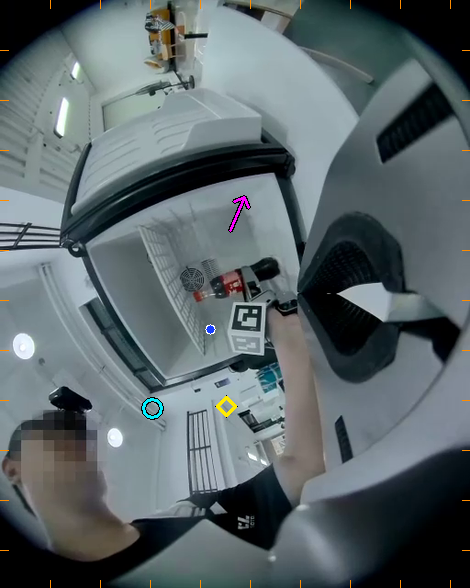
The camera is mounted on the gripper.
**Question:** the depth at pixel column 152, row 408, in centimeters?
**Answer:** 374.1 centimeters

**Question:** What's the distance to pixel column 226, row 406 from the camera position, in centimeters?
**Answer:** 429.7 centimeters

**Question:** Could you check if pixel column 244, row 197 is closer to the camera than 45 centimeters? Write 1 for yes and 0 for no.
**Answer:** 1

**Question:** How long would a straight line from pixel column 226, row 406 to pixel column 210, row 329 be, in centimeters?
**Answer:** 557.4 centimeters

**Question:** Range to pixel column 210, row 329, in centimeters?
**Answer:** 46.3 centimeters

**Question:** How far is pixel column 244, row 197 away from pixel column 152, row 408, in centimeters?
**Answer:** 624.5 centimeters

